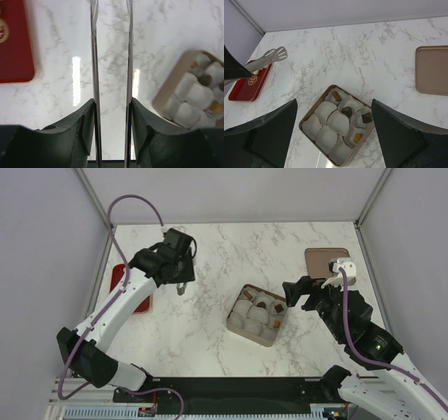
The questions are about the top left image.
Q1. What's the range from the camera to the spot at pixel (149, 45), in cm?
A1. Looks like 34.4 cm.

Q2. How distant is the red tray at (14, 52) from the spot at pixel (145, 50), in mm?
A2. ~315 mm

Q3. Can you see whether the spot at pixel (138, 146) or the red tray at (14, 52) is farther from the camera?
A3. The red tray at (14, 52) is the farther one.

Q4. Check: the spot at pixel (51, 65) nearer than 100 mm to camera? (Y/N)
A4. N

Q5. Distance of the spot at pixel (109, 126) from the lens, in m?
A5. Roughly 0.385 m from the viewpoint.

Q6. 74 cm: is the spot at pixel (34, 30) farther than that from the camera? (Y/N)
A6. N

